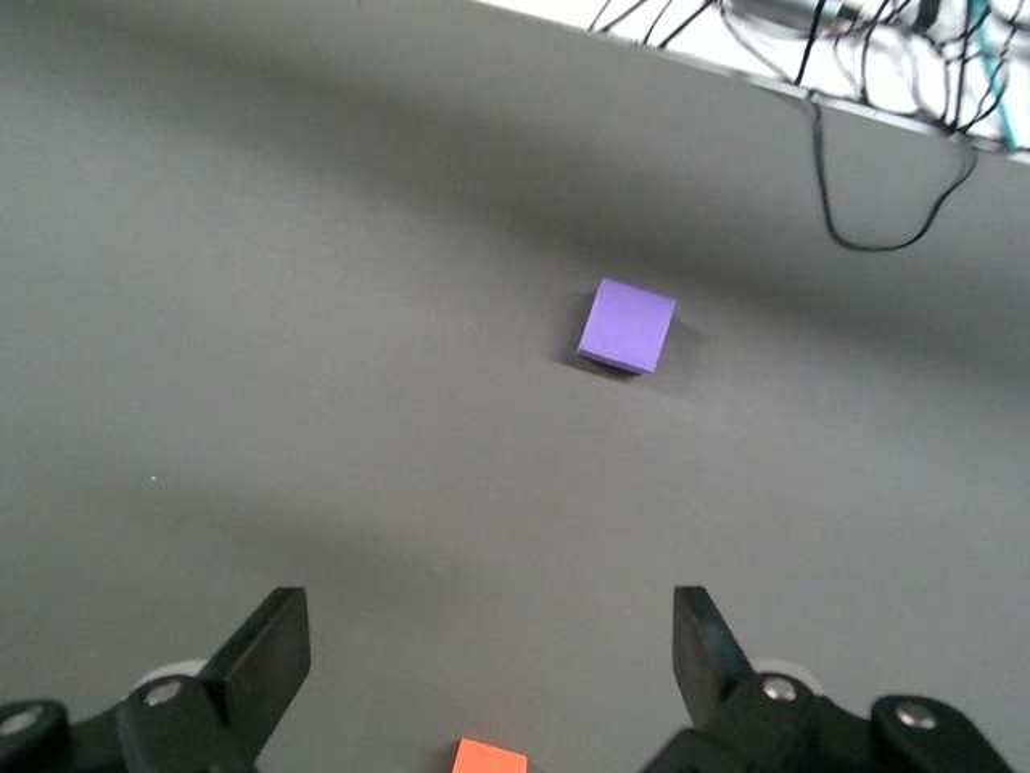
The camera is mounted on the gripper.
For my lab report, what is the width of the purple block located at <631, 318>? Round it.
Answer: About 6 cm.
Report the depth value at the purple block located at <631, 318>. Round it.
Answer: About 49 cm.
